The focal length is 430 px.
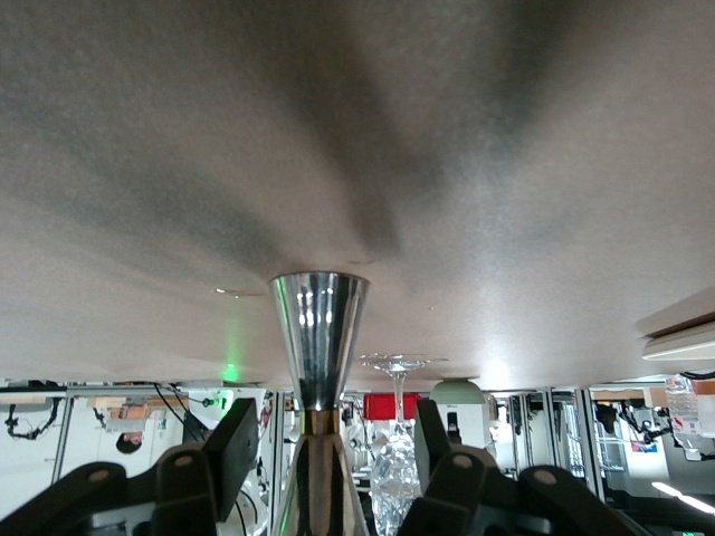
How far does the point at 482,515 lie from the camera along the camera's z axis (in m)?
0.104

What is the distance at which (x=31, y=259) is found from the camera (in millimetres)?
139

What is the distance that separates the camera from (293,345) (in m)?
0.163

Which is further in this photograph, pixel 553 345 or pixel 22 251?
pixel 553 345

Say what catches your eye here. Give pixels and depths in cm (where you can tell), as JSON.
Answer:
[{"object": "hourglass-shaped jigger", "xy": [318, 369], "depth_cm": 15.9}, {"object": "stemmed glass", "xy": [396, 475]}]

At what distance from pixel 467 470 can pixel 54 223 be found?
0.125 m

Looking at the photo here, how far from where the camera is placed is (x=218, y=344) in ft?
1.155

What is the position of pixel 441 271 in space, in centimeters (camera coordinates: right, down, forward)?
(2.9, 0.0, 15.8)

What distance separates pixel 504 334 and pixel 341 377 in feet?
0.599

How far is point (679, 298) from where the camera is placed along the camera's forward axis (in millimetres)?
205

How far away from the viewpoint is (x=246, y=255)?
0.137 m

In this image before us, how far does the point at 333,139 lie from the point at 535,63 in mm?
34

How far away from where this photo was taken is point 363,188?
0.095 meters

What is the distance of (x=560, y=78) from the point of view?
63 millimetres

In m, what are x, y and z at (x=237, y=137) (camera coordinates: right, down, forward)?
(-0.022, -0.024, 0.076)

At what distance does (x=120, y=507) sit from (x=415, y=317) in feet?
0.555

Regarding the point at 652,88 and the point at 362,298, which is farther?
the point at 362,298

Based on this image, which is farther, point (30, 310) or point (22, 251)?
point (30, 310)
